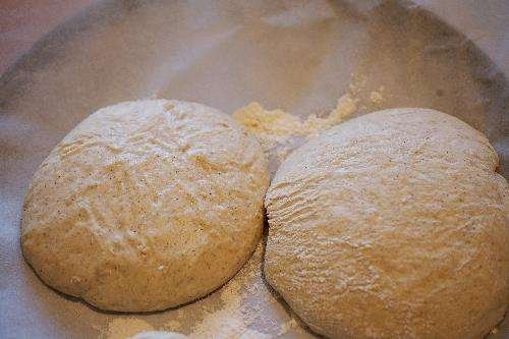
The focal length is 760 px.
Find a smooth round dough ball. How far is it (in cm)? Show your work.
Position in the image: (146, 206)
Endpoints: (23, 252), (264, 161)
Apparent span = √((264 - 23)² + (252 - 161)²) = 258 px
True span ≈ 17.5 cm
Depth = focal length · true span / apparent span = 760 · 17.5 / 258 = 51.6 cm
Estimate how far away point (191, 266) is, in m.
0.504
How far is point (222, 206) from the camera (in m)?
0.517
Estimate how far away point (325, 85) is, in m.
0.623
